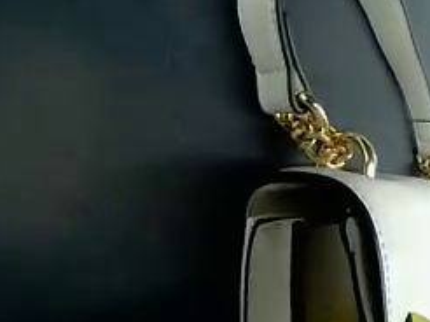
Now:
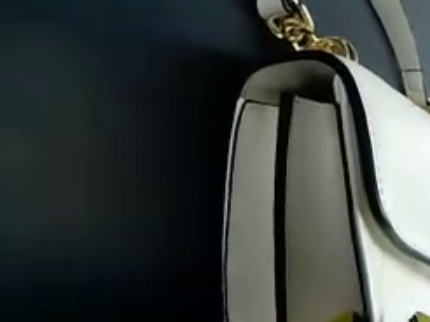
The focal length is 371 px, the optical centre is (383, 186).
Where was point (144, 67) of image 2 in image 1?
[136, 208]
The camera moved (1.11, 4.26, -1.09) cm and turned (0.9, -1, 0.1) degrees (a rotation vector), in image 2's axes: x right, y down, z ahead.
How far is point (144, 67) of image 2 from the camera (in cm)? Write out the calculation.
Match in image 1: (136, 208)
Lens distortion: too large to triangulate
Depth by eye ≈ 9.0 cm
